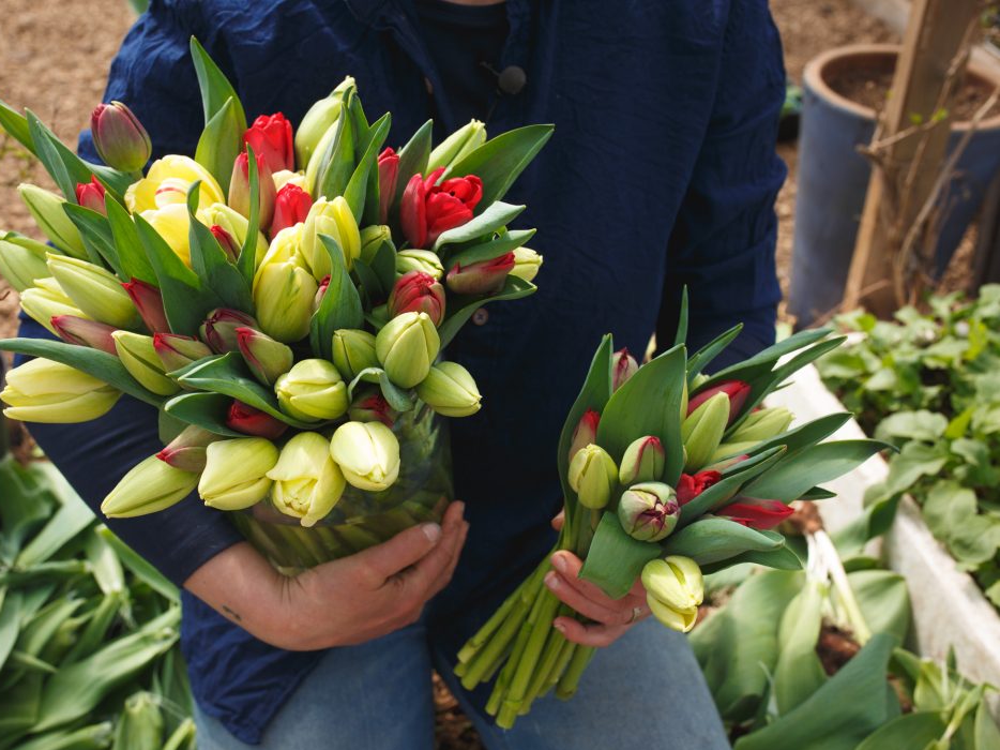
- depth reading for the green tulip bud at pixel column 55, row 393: 92 centimeters
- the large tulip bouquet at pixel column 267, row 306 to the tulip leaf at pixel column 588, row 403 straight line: 23 centimeters
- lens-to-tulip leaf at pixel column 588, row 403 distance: 99 centimeters
